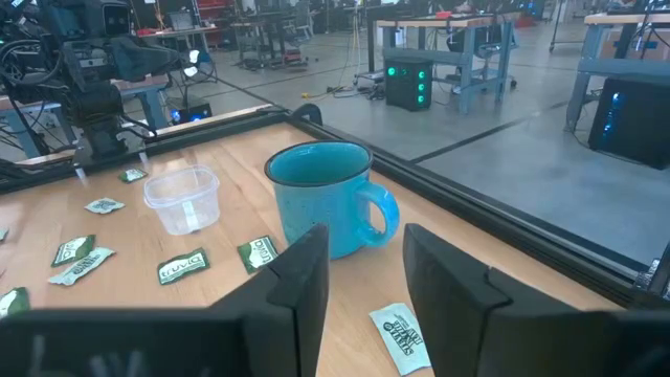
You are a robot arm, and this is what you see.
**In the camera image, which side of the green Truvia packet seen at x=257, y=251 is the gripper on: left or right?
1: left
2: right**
2: right

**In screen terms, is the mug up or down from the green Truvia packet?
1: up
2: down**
1: up

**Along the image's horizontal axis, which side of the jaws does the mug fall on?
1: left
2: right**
1: left

